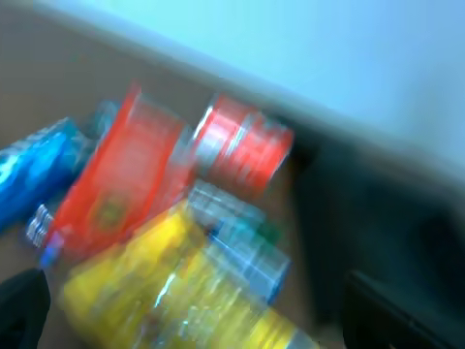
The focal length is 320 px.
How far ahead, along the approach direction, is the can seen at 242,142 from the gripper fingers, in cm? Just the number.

26.1

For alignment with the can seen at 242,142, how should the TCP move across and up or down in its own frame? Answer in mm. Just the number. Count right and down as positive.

+58, +49

